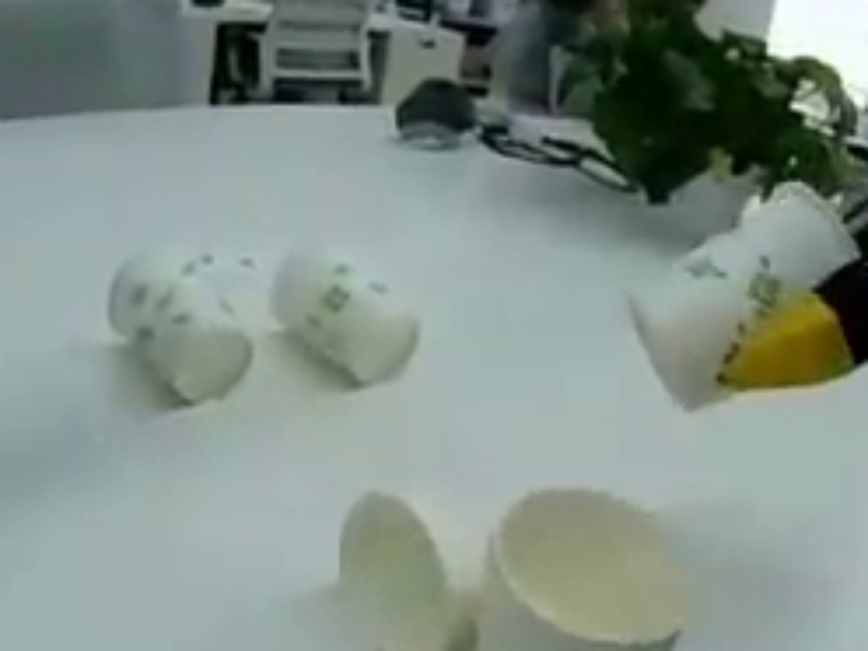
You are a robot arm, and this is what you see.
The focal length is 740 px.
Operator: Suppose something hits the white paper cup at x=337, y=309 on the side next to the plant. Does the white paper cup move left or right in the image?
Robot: Left
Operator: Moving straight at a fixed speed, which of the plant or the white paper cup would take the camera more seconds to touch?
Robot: The plant
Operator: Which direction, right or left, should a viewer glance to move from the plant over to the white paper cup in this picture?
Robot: Left
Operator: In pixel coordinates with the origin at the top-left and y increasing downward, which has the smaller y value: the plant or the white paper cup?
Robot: The plant
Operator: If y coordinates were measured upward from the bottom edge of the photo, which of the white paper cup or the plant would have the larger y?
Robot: The plant
